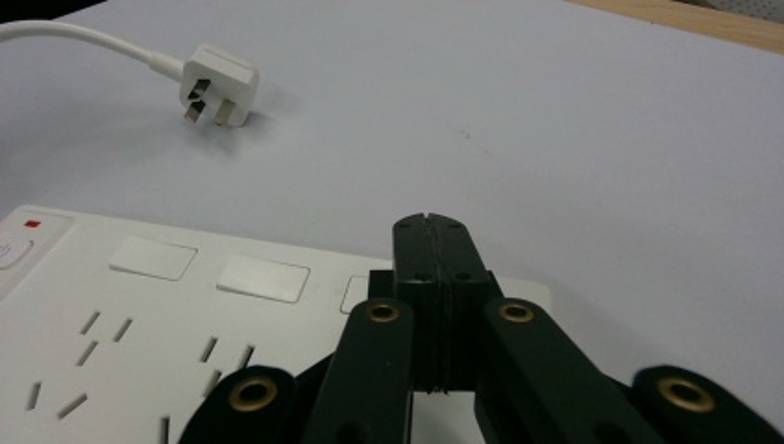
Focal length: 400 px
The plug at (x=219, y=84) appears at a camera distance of 8.2 in.
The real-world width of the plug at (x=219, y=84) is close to 1.5 in.
